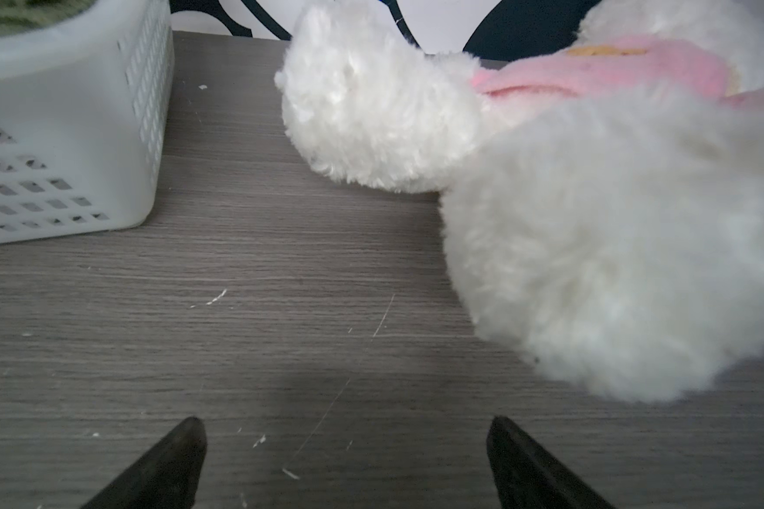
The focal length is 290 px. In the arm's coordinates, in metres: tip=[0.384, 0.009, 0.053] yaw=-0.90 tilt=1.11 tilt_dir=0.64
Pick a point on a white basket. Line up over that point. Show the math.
White basket: at (55, 147)
Going straight down, the gripper lands at: (354, 446)
Error right in the image ~ -0.133 m
Error up in the image ~ 0.095 m
Image right, in the arm's axes = (cos(yaw), sin(yaw)) = (cos(-0.90), sin(-0.90)) = (0.622, -0.783)
Image up, in the arm's axes = (-sin(yaw), cos(yaw)) = (0.783, 0.622)
Move = error right * image right + error up * image up = -0.133 * (0.622, -0.783) + 0.095 * (0.783, 0.622) = (-0.008, 0.163) m
New position = tip + move = (0.384, 0.009) + (-0.008, 0.163) = (0.376, 0.172) m
Distance to move = sqrt((-0.008)**2 + 0.163**2) = 0.163 m
Lined up to begin with (within 0.02 m)? 0.163 >= 0.02, so no
